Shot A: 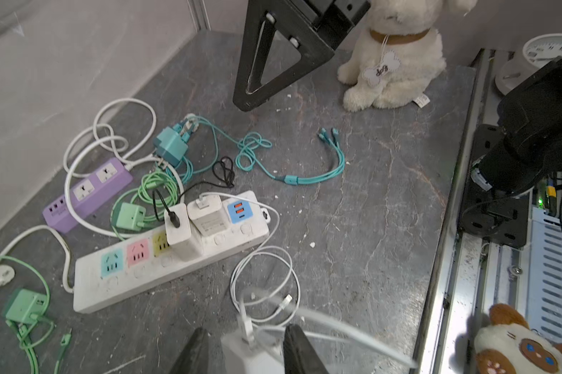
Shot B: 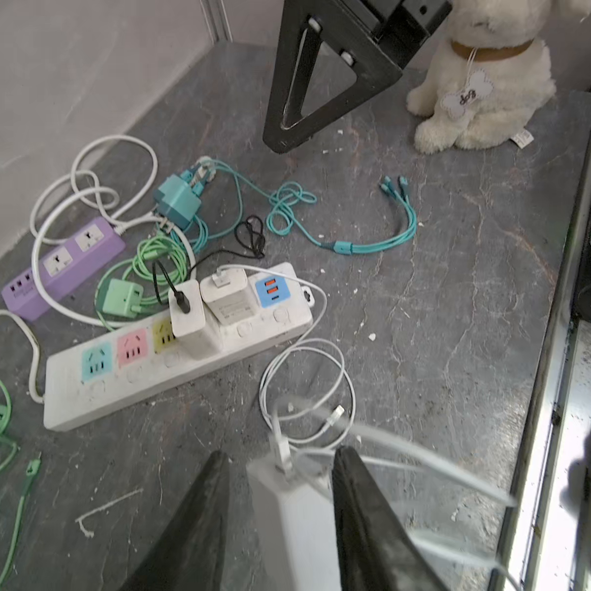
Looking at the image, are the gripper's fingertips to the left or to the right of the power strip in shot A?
Right.
